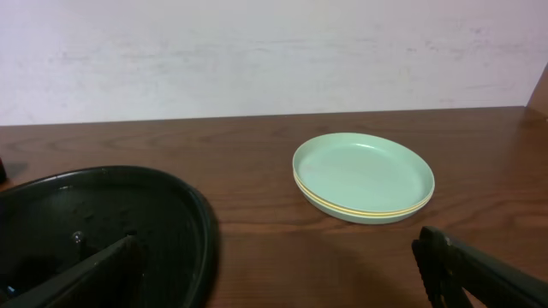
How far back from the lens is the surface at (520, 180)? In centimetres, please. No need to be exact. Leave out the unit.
39

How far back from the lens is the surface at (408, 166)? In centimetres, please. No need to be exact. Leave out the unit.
39

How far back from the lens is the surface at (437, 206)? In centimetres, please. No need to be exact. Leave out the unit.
35

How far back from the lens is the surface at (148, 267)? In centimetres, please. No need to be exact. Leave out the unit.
28

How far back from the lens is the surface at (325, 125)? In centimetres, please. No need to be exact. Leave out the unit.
56

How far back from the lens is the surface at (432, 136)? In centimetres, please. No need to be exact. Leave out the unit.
51

